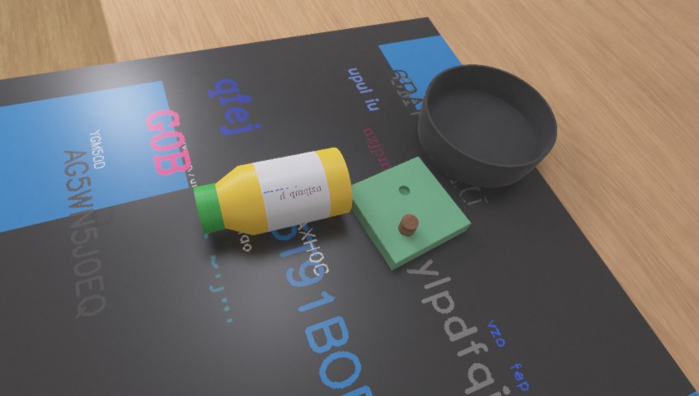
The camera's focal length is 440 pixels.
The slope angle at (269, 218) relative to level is 69 deg.
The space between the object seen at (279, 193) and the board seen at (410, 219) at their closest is 0.5 centimetres.
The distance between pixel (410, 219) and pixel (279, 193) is 9.0 centimetres.
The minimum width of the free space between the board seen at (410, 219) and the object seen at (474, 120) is 1.3 centimetres.
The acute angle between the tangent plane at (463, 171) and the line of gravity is 6 deg.
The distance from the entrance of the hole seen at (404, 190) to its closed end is 0.4 centimetres.
